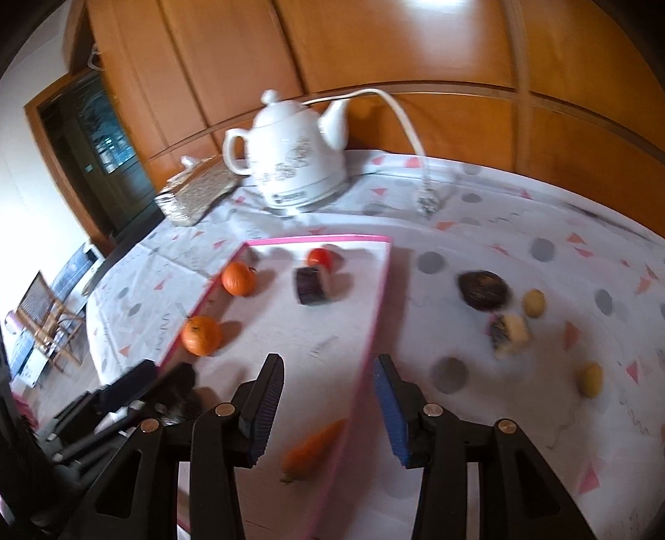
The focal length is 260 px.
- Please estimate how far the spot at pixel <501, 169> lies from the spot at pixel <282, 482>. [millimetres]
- Just about 474 mm.
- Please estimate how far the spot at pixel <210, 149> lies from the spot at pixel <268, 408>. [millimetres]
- Just about 828 mm.
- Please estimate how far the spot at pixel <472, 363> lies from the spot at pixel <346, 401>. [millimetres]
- Just about 100 mm.
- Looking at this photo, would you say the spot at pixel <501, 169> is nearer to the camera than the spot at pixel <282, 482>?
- No.
